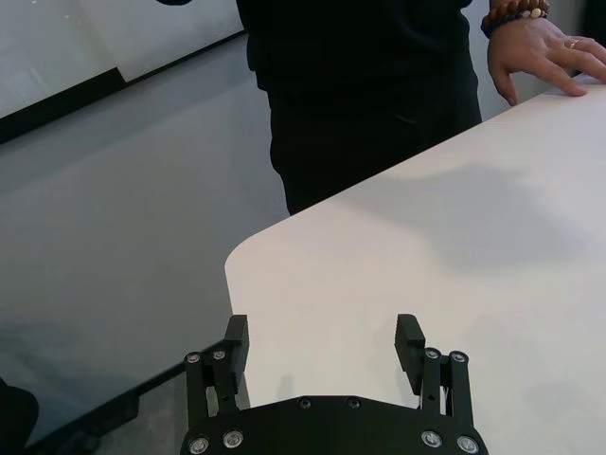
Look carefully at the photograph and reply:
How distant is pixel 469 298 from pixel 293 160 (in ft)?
1.453

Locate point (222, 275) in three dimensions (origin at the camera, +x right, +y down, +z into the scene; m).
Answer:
(-0.285, 0.165, 1.402)

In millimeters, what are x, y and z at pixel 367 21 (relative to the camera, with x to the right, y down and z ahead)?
(92, -279, 490)

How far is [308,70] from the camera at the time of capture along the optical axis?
543 millimetres

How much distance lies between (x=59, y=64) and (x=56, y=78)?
0.035 m

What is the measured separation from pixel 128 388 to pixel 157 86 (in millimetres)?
1149

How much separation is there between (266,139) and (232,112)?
142 millimetres

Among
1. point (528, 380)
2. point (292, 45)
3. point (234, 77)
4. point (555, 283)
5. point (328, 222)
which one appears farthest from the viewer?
point (234, 77)

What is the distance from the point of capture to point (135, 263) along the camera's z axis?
127.2 centimetres

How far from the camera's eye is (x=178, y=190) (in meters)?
1.215

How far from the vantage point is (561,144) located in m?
0.385

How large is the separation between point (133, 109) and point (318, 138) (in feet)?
2.379

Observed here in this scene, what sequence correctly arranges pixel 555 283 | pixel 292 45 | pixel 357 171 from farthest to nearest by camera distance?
1. pixel 357 171
2. pixel 292 45
3. pixel 555 283

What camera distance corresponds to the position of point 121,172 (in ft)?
3.721

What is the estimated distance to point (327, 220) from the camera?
1.431 feet

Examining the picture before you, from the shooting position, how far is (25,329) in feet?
4.083

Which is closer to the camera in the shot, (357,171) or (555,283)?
(555,283)

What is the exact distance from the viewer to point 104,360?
1.390 meters

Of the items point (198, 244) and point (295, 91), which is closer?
point (295, 91)

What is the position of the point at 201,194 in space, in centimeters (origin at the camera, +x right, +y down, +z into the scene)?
(-32.6, -12.2, 124.4)

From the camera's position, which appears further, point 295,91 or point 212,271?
point 212,271

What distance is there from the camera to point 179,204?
123.6 cm

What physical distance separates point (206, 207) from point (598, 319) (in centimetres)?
116.7
